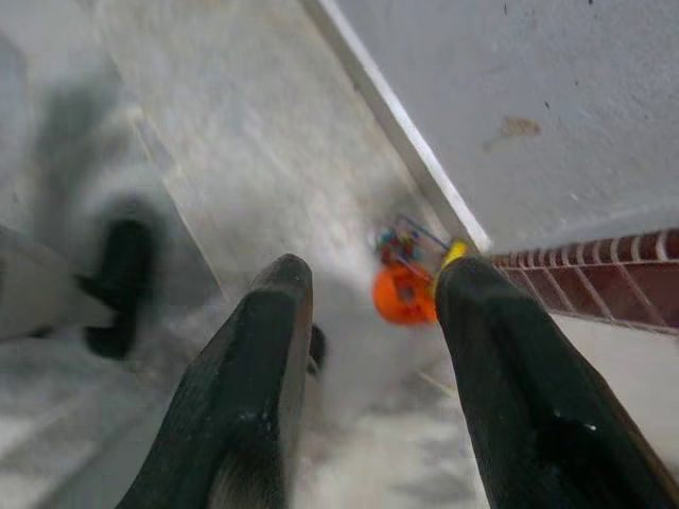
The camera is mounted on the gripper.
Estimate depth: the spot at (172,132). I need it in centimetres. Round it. 64
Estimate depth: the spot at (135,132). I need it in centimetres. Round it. 64
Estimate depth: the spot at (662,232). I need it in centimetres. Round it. 24
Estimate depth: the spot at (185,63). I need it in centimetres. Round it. 65
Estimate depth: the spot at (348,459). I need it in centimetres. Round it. 61
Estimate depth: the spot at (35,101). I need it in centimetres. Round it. 64
